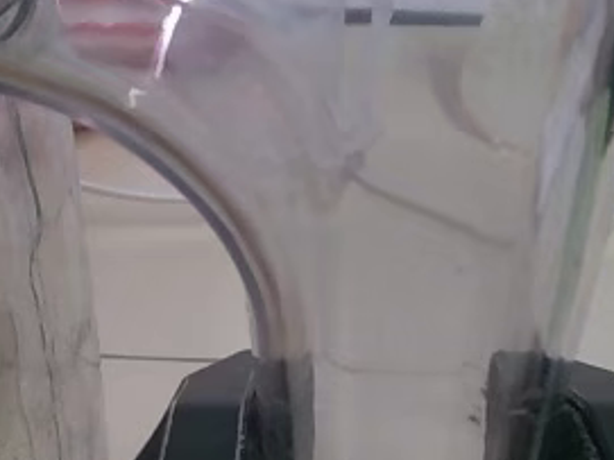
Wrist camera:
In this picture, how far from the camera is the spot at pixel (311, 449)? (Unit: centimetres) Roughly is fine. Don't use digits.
Eight centimetres

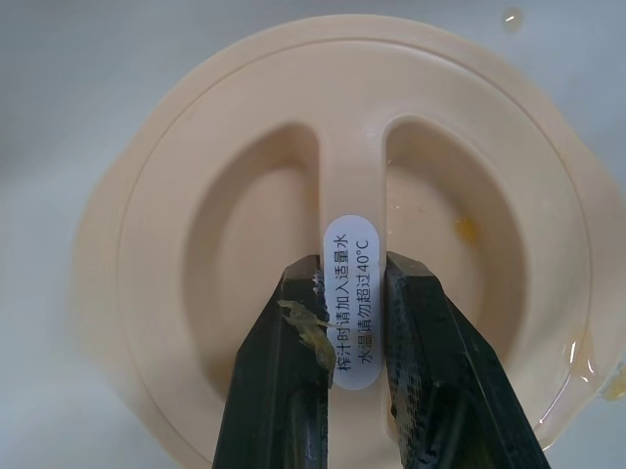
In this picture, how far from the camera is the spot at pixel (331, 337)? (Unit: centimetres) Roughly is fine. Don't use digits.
Nine centimetres

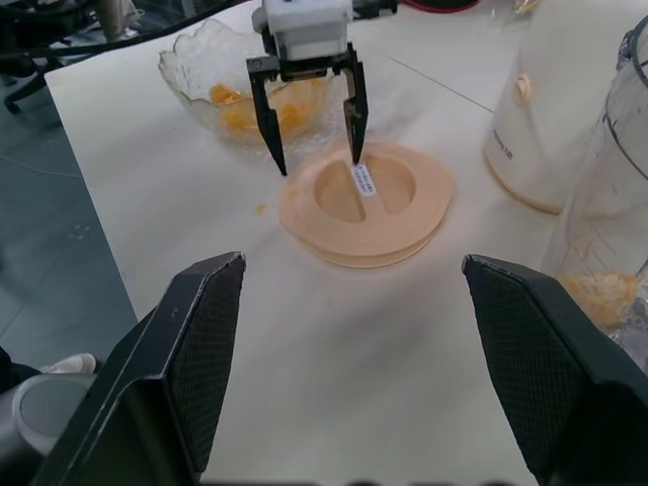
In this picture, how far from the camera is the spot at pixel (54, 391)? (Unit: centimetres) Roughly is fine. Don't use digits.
Thirty-four centimetres

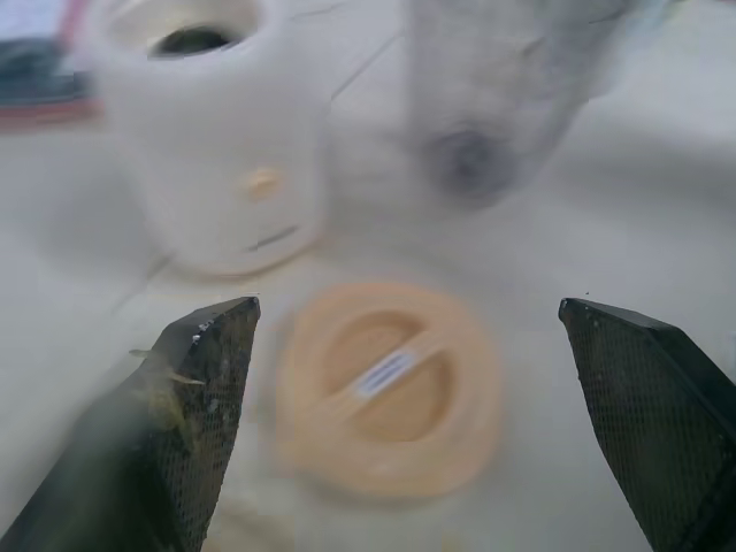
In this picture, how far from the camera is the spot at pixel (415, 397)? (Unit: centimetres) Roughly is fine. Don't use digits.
Twenty-six centimetres

